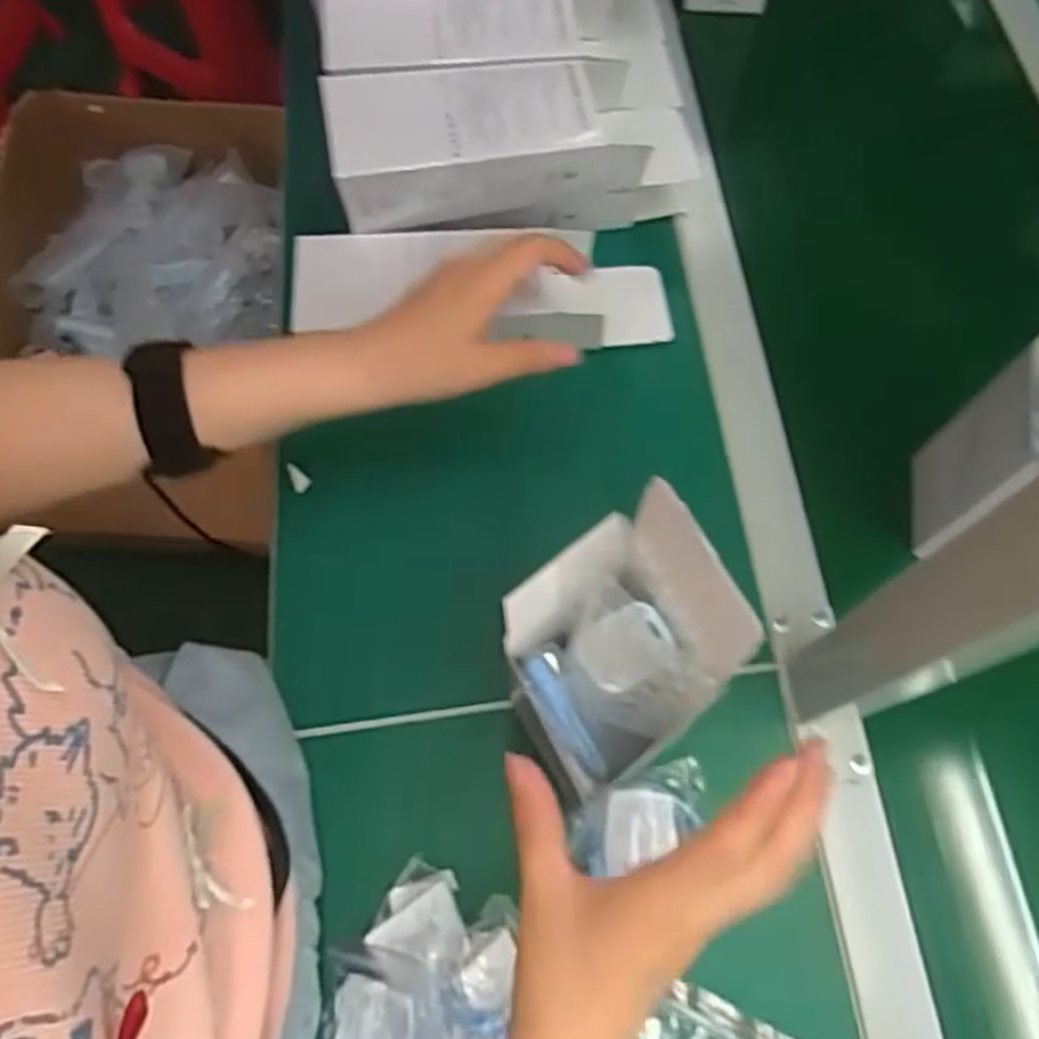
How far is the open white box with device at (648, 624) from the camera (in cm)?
34.5
